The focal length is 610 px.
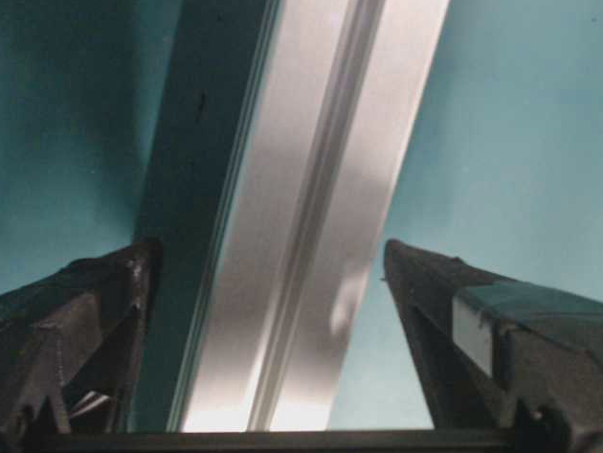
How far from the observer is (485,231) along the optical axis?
0.18m

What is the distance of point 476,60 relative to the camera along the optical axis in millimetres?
168

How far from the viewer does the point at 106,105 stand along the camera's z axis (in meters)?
0.15

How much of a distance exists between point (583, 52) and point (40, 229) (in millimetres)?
155

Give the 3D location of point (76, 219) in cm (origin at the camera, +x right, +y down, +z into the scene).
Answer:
(-5.8, -0.2, 15.5)

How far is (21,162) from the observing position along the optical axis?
0.491ft

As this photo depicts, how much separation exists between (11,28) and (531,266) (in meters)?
0.16

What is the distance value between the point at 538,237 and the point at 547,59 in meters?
0.05

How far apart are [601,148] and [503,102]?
34mm

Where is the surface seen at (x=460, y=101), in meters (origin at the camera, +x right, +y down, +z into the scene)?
(0.044, -0.035, 0.170)

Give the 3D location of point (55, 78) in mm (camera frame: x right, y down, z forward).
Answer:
(-60, -36, 147)

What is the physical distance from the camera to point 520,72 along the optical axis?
0.17 metres

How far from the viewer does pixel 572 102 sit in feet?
0.57

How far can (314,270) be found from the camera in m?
0.11

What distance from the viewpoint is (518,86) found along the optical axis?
0.561 feet

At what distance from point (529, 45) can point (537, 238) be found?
5.6 cm

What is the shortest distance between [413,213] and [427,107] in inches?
1.17

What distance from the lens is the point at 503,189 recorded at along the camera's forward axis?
177 millimetres
